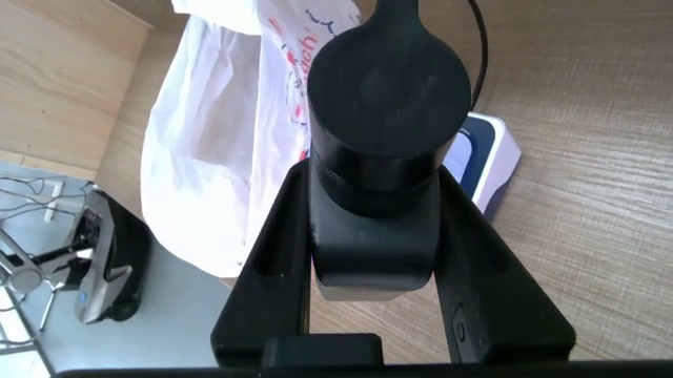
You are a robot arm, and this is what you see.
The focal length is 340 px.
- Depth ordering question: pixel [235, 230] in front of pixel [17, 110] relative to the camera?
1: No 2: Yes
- 2: Yes
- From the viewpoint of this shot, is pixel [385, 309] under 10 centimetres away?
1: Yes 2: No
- 2: No
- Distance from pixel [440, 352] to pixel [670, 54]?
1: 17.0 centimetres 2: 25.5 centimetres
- 2: 25.5 centimetres
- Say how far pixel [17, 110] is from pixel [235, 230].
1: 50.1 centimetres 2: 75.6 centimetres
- 1: 50.1 centimetres
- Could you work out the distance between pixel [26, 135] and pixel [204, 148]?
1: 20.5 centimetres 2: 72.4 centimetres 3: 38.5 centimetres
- 3: 38.5 centimetres
